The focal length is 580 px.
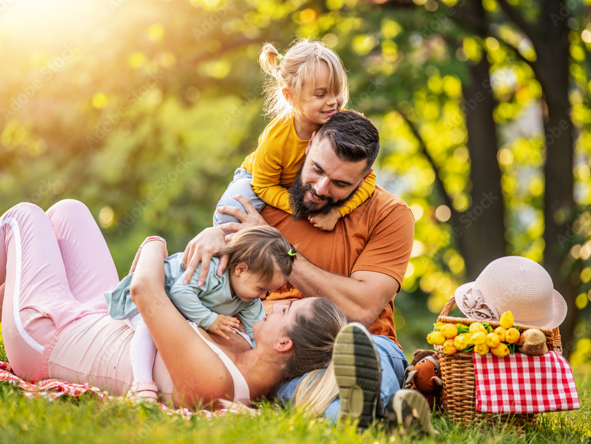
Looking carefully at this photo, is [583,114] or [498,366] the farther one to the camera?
[583,114]

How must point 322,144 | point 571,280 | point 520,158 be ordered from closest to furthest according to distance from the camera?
point 322,144 < point 571,280 < point 520,158

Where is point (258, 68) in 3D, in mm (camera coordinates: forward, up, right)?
(8285, 2187, -530)

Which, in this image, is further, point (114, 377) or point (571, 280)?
point (571, 280)

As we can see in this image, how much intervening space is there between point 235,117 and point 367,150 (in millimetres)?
6853

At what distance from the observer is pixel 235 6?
8.05m

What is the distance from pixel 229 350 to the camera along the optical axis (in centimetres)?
275

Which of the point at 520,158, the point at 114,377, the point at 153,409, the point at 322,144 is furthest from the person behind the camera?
the point at 520,158

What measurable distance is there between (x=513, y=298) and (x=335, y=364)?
1089 mm

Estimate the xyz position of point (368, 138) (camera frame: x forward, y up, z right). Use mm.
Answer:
(3292, 475, 414)

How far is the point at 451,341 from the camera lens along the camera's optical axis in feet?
8.95

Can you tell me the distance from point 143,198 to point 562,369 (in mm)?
10183

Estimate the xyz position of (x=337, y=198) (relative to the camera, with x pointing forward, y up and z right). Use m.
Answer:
(3.37, 0.13, 0.24)

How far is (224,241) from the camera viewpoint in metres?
2.85

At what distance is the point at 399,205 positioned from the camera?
357 centimetres

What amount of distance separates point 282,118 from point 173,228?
23.9ft

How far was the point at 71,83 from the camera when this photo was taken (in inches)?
292

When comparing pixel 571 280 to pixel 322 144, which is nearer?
pixel 322 144

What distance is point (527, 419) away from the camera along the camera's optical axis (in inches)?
109

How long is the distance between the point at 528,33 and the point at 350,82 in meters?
2.44

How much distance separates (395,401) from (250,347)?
88cm

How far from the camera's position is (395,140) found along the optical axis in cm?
1111

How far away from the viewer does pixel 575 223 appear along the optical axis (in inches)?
268
